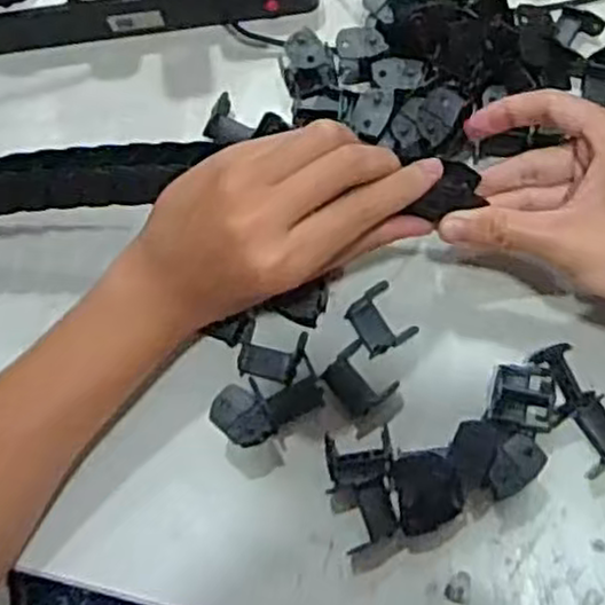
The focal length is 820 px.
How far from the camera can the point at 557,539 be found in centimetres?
40.7

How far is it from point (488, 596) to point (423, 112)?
244mm

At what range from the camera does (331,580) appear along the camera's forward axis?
16.29 inches

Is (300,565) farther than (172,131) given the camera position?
No

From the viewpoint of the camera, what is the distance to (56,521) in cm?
43.7

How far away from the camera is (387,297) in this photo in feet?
1.449

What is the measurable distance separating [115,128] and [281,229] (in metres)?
0.192

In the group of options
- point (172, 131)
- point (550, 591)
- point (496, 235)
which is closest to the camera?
point (496, 235)

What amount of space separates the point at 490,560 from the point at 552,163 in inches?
7.65

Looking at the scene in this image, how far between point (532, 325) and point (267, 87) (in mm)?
209

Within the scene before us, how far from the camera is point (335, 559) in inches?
16.38

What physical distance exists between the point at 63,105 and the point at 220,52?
0.097 m

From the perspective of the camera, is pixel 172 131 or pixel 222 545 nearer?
pixel 222 545

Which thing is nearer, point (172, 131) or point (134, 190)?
point (134, 190)

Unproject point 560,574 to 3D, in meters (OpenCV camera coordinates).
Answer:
(0.126, 0.130, 0.403)

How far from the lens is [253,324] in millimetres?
448

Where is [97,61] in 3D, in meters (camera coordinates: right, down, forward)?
(-0.123, -0.148, 0.502)

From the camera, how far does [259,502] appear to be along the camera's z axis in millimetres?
425

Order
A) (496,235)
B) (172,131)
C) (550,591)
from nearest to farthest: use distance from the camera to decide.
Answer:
(496,235)
(550,591)
(172,131)

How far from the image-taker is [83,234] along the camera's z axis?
47.1 centimetres

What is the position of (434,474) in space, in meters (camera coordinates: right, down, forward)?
(0.064, 0.081, 0.401)

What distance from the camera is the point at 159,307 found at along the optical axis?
0.371m

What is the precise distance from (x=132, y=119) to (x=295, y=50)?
105mm
